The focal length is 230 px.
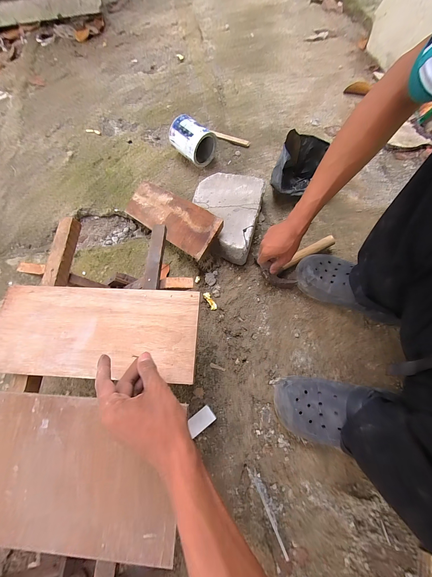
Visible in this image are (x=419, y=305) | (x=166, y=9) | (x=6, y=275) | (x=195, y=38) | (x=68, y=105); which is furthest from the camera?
(x=166, y=9)

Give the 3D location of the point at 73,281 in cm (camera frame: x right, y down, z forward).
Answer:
(-29.5, -1.5, 46.7)

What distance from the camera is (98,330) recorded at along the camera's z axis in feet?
1.246

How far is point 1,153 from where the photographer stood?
838 millimetres

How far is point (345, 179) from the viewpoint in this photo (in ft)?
1.312

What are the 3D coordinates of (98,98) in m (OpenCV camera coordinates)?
(-0.487, -0.786, 0.936)

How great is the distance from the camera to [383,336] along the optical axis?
545 millimetres

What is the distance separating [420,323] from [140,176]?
86.5cm

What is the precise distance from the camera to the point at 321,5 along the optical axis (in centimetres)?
139.1

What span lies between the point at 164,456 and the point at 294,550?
16.50 inches

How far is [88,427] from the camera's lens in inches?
12.89

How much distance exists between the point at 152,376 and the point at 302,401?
31.9 cm

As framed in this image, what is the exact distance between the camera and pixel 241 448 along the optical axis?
47.4 centimetres

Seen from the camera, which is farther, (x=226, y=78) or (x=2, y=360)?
(x=226, y=78)

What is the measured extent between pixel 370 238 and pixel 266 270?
0.241m

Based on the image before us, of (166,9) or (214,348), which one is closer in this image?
(214,348)

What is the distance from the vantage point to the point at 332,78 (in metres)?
1.012

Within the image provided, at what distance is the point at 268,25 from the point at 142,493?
6.517 ft

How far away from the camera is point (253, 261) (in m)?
0.644

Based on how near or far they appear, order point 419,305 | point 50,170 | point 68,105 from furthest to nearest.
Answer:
point 68,105 > point 50,170 > point 419,305

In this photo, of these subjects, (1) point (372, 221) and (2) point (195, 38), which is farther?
(2) point (195, 38)

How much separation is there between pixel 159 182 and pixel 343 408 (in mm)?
821

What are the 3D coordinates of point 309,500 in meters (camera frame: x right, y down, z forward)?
(0.183, 0.413, 0.440)
